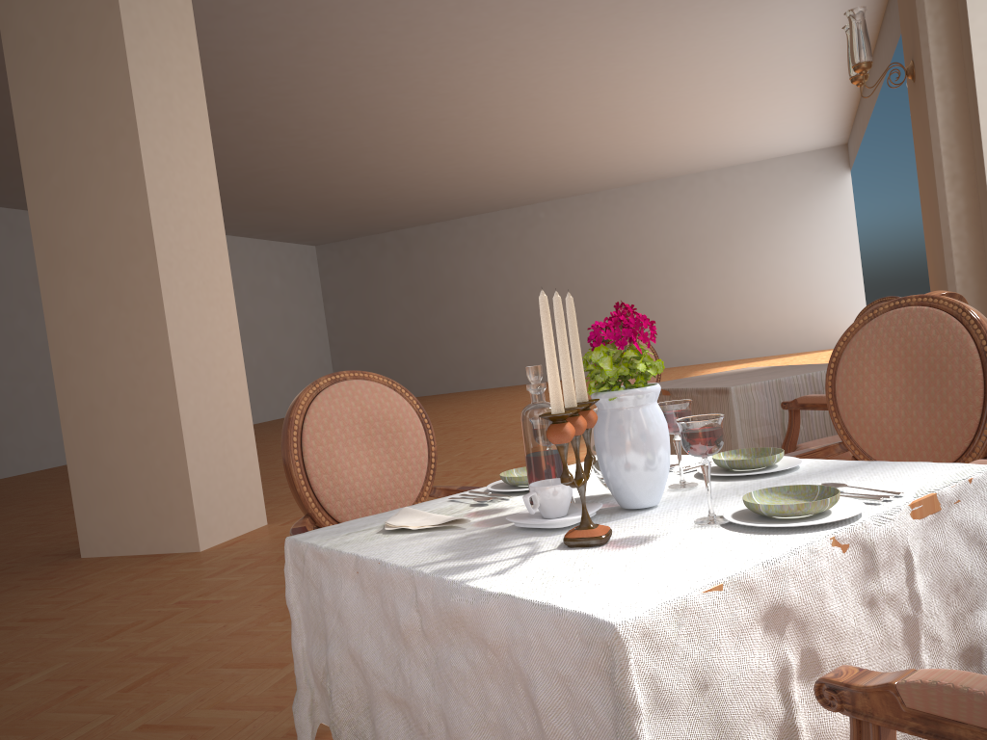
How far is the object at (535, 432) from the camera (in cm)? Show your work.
Edge pixels: (540, 364), (547, 519)
True span ≈ 23.8 cm
Span in the image = √((547 - 540)² + (519 - 364)²) = 155 px
Focal length ≈ 850 px
Distance = focal length · true span / span in the image = 850 · 23.8 / 155 = 130.5 cm
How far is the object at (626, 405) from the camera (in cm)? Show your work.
Edge pixels: (616, 302), (641, 509)
True span ≈ 30.4 cm
Span in the image = √((641 - 616)² + (509 - 302)²) = 209 px
Distance = focal length · true span / span in the image = 850 · 30.4 / 209 = 123.6 cm
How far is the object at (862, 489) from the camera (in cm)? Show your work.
Edge pixels: (822, 483), (902, 495)
True span ≈ 11.0 cm
Span in the image = √((902 - 822)² + (495 - 483)²) = 81 px
Distance = focal length · true span / span in the image = 850 · 11.0 / 81 = 115.4 cm
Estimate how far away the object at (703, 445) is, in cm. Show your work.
Edge pixels: (699, 414), (705, 526)
True span ≈ 14.3 cm
Span in the image = √((705 - 699)² + (526 - 414)²) = 112 px
Distance = focal length · true span / span in the image = 850 · 14.3 / 112 = 108.5 cm
